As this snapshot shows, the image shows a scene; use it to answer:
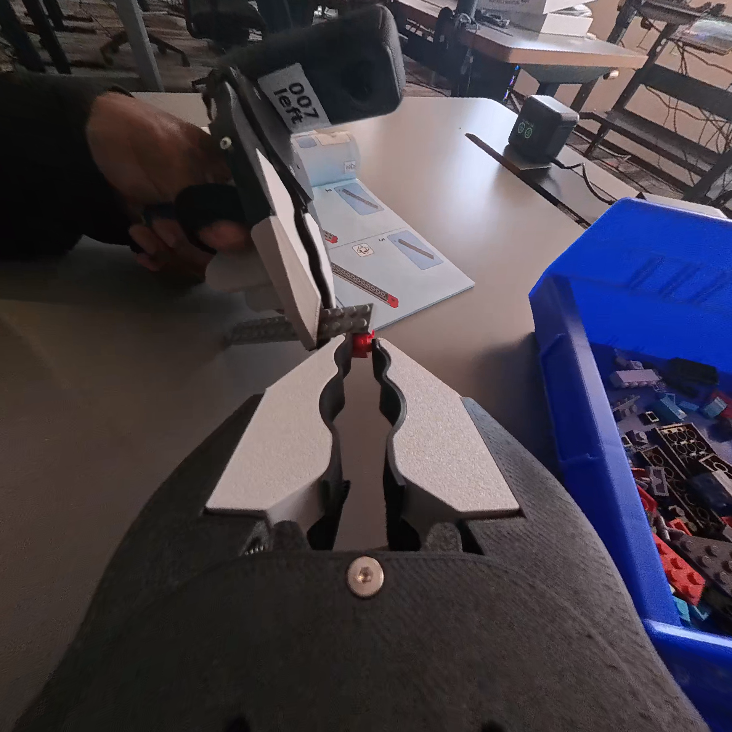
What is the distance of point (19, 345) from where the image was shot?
0.19 metres

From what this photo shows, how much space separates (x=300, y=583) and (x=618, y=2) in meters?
4.10

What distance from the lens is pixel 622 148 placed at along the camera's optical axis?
112.49 inches

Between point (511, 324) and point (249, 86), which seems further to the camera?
point (511, 324)

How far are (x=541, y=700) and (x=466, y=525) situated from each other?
0.03 metres

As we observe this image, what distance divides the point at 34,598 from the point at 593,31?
4259 mm

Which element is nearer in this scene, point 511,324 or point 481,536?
point 481,536

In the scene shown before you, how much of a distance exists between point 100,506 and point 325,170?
33.7 centimetres

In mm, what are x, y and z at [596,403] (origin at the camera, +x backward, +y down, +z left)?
(-155, 19, -116)

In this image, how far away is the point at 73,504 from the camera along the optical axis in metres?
0.15

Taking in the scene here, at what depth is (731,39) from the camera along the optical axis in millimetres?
1568

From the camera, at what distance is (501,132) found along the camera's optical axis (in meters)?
0.51

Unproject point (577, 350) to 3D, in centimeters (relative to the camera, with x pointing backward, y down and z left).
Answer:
(-17.5, -0.9, -12.0)

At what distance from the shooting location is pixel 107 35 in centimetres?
285.7

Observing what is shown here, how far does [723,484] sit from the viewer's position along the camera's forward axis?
0.17 m

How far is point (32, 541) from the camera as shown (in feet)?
0.45

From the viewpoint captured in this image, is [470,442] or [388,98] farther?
[388,98]
